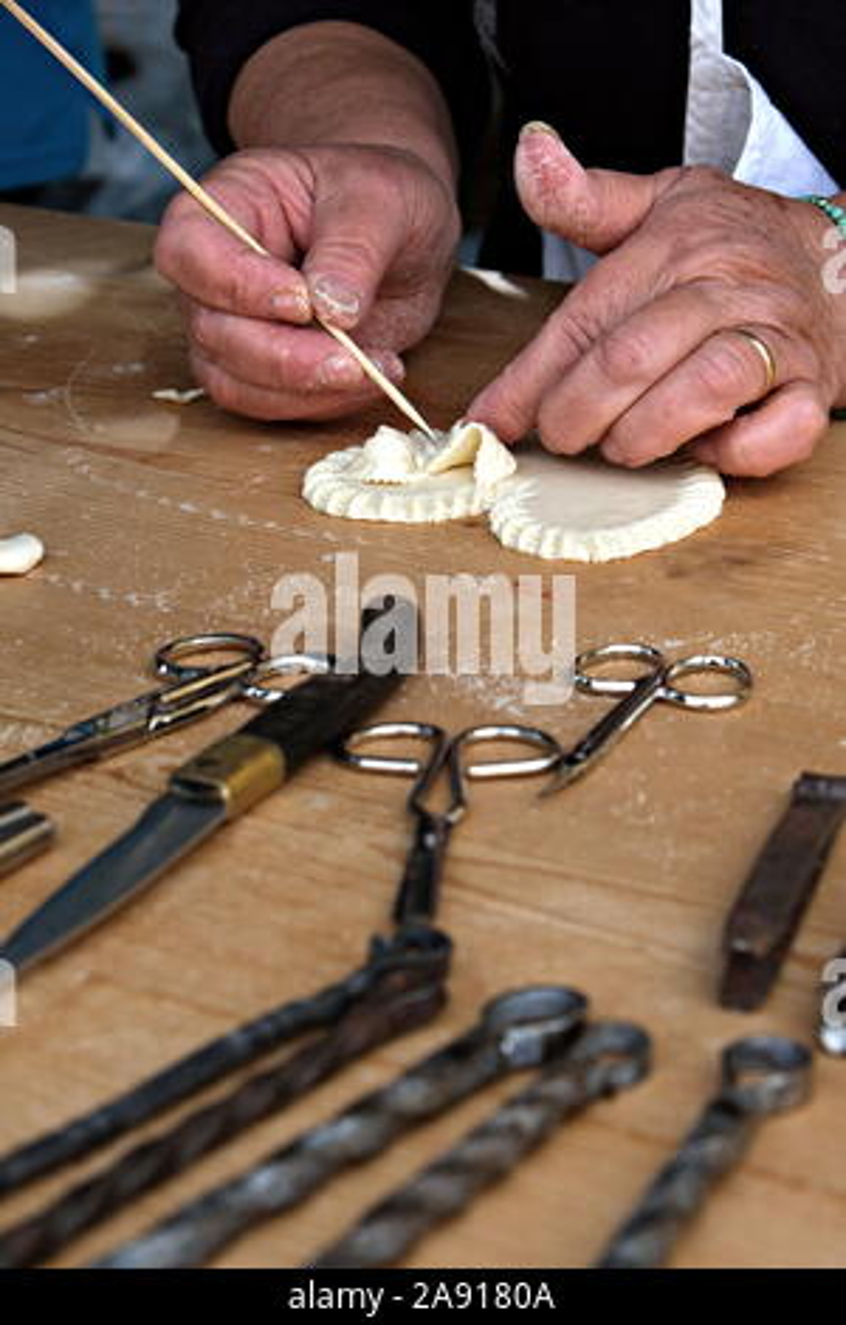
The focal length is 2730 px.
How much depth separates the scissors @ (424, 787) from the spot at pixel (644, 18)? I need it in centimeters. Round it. Roughly 31 cm
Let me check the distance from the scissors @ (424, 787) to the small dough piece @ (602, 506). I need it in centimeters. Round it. Roughly 18 cm
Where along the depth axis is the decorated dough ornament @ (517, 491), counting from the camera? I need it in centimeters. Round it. Roughly 82 cm
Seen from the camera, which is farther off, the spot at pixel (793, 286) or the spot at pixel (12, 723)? The spot at pixel (793, 286)
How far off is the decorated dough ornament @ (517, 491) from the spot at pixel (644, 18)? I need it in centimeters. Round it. Roughly 24 cm
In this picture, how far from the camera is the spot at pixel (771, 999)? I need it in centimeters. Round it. Roughly 60 cm
